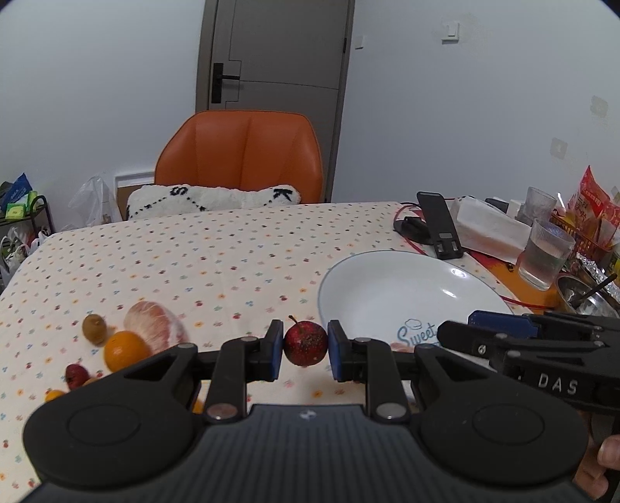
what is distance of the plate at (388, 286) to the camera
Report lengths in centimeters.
I'd say 30.9 centimetres.

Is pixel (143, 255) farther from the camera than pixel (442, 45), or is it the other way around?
Pixel (442, 45) is further.

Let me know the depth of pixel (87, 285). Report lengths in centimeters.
Looks like 27.0 centimetres.

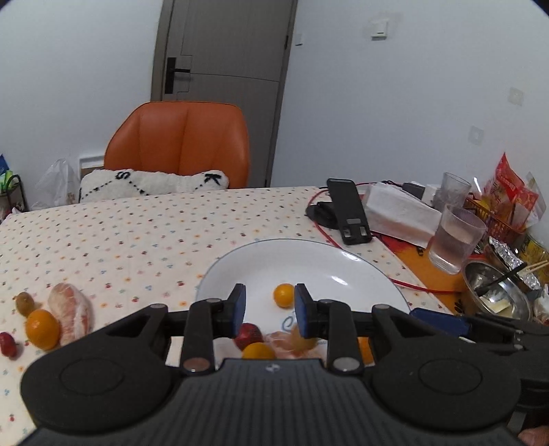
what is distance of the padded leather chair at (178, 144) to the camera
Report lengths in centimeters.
I'd say 73.7 centimetres.

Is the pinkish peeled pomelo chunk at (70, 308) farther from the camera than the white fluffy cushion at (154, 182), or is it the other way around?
The white fluffy cushion is further.

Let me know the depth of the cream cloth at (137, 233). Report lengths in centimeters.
Looks like 33.9 centimetres.

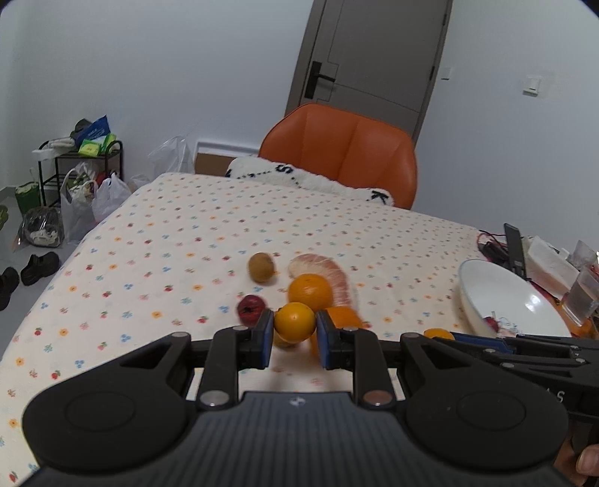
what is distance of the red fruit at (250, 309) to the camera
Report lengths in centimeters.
I'd say 20.2 centimetres.

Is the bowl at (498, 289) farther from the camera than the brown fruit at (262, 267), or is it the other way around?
The bowl is further.

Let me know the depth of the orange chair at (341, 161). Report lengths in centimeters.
Looks like 83.1 centimetres.

